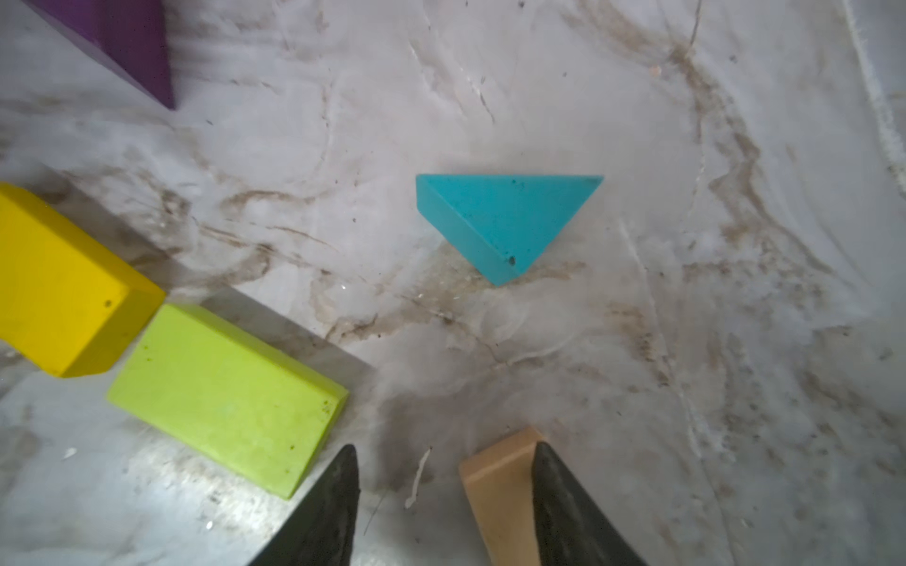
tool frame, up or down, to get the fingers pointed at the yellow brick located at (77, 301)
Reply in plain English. In the tool frame, the vertical direction toward the yellow brick located at (77, 301) is up.
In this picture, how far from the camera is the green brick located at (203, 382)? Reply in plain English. Measured from the camera, the green brick located at (203, 382) is 9.2 centimetres away.
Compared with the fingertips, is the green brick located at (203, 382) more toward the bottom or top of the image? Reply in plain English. The green brick located at (203, 382) is closer to the top edge than the fingertips.
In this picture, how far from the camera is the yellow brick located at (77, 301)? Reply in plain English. Measured from the camera, the yellow brick located at (77, 301) is 9.2 centimetres away.
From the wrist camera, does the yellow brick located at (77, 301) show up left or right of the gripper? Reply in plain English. With respect to the fingers, the yellow brick located at (77, 301) is located on the left.
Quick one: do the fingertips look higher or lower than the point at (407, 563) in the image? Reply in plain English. In the image, the fingertips appear higher than the point at (407, 563).
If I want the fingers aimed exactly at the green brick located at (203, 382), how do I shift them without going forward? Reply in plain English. To face the green brick located at (203, 382) head-on, the hand should translate 7.1 centimetres to the left and 2.2 centimetres up.
